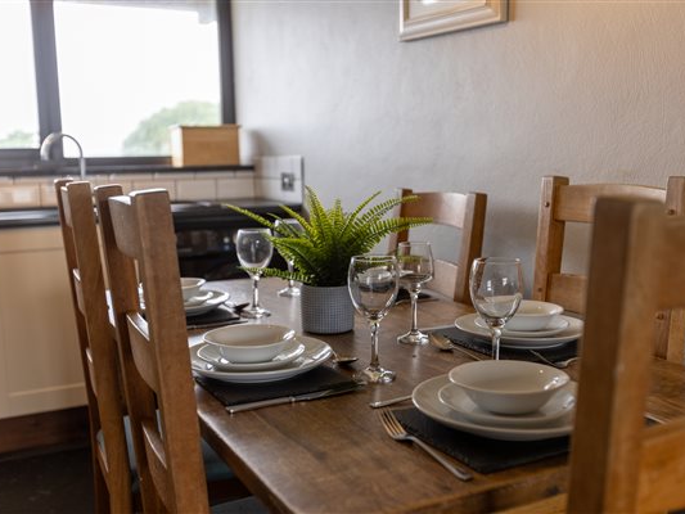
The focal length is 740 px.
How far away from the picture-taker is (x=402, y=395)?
1.09m

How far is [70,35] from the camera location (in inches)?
136

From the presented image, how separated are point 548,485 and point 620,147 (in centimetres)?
112

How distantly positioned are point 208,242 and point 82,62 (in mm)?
1235

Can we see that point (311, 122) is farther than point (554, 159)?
Yes

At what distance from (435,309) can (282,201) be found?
1813mm

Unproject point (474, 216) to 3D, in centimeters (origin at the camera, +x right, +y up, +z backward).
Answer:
(34, 10, -188)

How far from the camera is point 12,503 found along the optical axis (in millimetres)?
2382

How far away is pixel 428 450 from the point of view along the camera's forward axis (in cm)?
86

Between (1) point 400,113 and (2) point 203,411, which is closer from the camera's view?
(2) point 203,411

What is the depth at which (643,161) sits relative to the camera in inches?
65.2

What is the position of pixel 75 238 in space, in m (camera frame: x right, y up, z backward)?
(-0.51, 0.04, -1.39)

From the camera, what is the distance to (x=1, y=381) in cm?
271

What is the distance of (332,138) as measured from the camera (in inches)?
116

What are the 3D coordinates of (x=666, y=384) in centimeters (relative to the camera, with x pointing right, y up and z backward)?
(48, -19, -109)

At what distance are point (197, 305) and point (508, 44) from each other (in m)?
1.10

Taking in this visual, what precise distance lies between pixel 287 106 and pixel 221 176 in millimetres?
604

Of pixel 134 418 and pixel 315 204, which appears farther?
pixel 315 204

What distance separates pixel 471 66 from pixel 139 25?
2099 millimetres

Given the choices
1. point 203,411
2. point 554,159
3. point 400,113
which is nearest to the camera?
point 203,411

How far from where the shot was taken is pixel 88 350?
1638mm

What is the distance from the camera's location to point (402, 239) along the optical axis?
7.22ft

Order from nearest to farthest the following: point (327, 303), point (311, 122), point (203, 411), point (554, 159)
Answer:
point (203, 411), point (327, 303), point (554, 159), point (311, 122)
